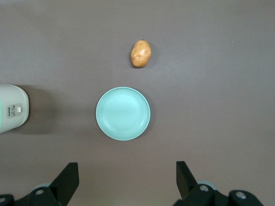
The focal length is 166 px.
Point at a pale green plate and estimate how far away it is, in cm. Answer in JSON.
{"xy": [122, 113], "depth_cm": 61.6}
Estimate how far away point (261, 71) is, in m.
0.605
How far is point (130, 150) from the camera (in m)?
0.644
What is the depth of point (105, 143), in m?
0.643
